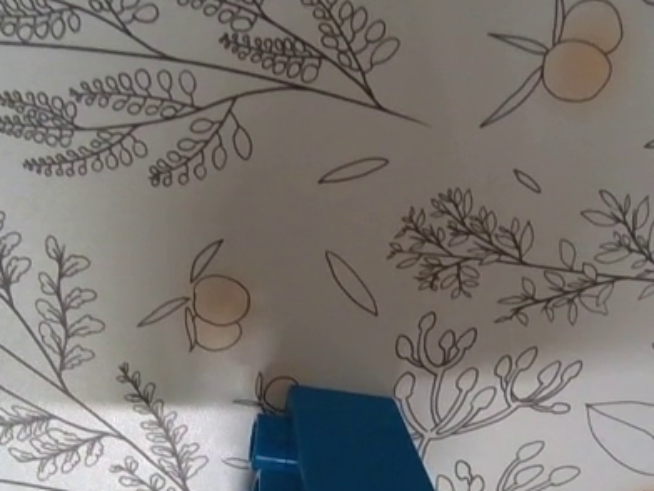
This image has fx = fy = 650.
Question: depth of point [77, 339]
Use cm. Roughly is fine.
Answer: 10 centimeters

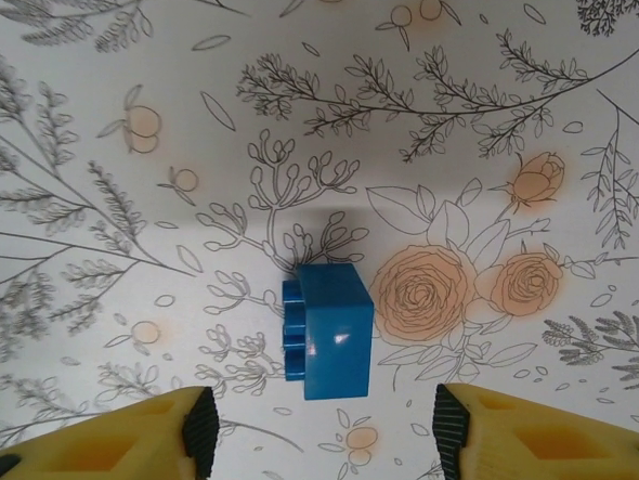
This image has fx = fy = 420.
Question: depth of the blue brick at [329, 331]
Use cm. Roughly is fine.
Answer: 12 centimeters

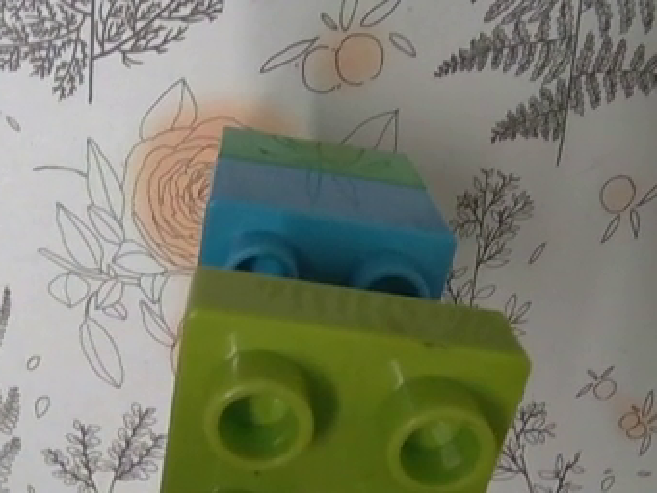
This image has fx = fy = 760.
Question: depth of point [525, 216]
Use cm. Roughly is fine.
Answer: 18 centimeters

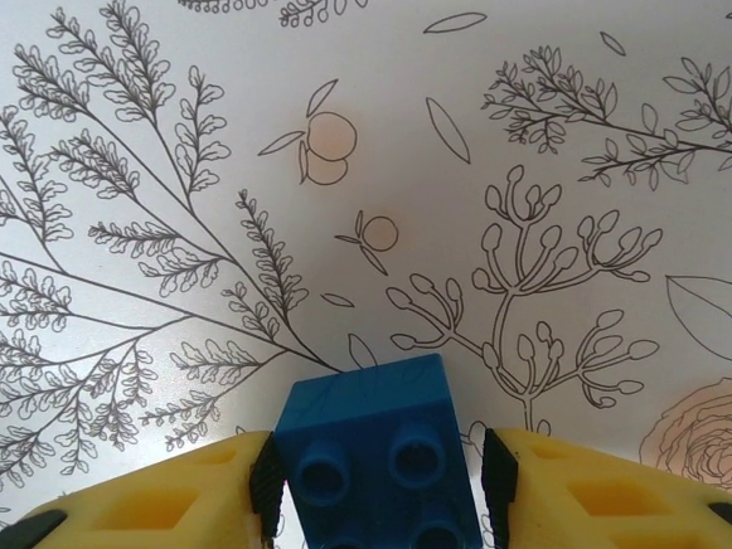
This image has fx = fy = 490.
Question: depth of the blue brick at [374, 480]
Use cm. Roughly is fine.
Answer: 9 centimeters

